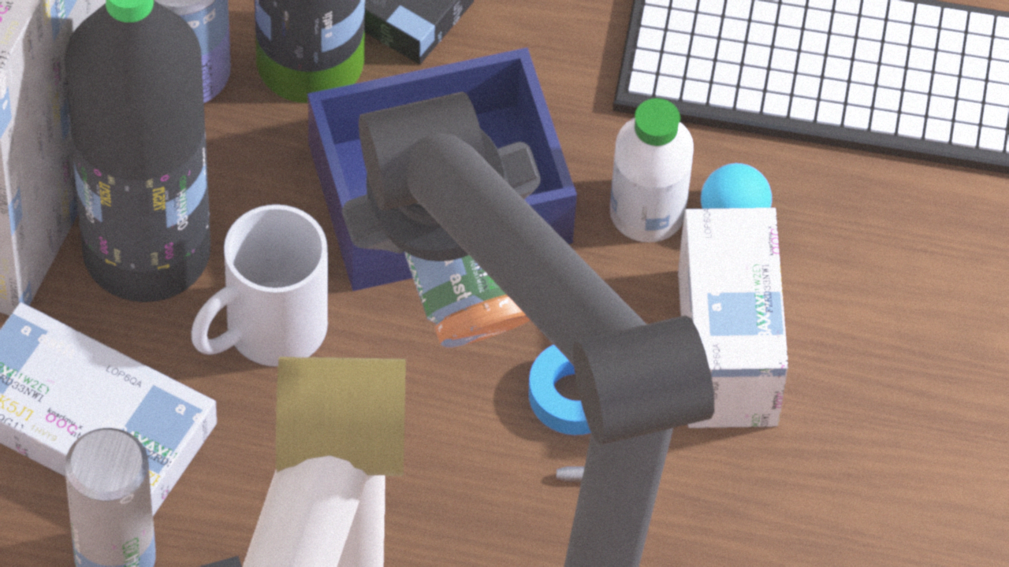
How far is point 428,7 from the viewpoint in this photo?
325.1cm

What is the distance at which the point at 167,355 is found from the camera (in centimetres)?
313.2

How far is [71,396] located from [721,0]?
0.558 m

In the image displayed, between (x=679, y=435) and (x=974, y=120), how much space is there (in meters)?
0.324

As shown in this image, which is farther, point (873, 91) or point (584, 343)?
point (873, 91)

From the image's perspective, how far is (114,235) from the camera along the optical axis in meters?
3.086

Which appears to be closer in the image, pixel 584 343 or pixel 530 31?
pixel 584 343

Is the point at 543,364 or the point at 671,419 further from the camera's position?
the point at 543,364

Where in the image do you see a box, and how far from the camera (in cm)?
(736, 310), 307.1 cm

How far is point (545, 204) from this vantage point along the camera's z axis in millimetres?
3134

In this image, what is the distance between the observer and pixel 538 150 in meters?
3.201

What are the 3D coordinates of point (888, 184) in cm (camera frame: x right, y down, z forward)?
(26.7, -6.9, 322.1)

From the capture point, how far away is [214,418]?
309.7 centimetres

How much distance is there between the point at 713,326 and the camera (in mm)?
3064

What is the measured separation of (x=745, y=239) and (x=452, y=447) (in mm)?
240

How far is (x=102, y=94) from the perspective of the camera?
2951mm

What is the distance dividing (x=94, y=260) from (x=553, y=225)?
1.028ft

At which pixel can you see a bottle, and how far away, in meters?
[651,173], 3.119 meters

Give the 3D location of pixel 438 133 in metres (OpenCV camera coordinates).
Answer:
(-0.037, -0.084, 2.594)
